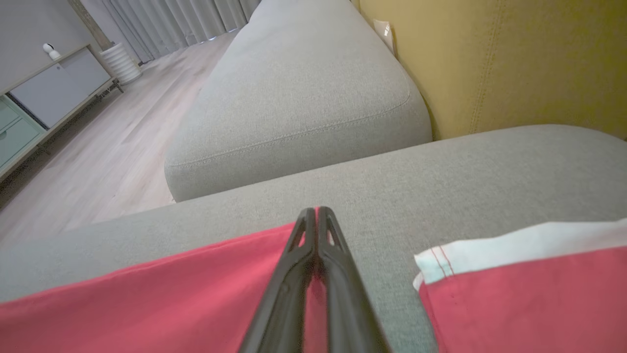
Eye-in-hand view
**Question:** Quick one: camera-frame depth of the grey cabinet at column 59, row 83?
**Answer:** Seen from the camera, the grey cabinet at column 59, row 83 lies at a depth of 73.0 inches.

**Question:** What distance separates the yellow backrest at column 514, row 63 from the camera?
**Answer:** The z-distance from the camera to the yellow backrest at column 514, row 63 is 11.4 inches.

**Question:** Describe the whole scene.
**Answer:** A gripper points over a grey sofa with red fabric lying on it, one piece with a white edge. A mustard-yellow cushion or backrest stands at the upper right. Behind the sofa are a light wood-look floor, a low cabinet, a white ribbed pot and grey curtains.

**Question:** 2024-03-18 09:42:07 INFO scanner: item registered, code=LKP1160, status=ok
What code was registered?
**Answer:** LKP1160

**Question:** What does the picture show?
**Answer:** It shows a gripper above a grey sofa with red fabric on it, in a room with a light wood-look floor.

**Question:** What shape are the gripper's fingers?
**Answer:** They are long and narrow, tapering to meet at the tips.

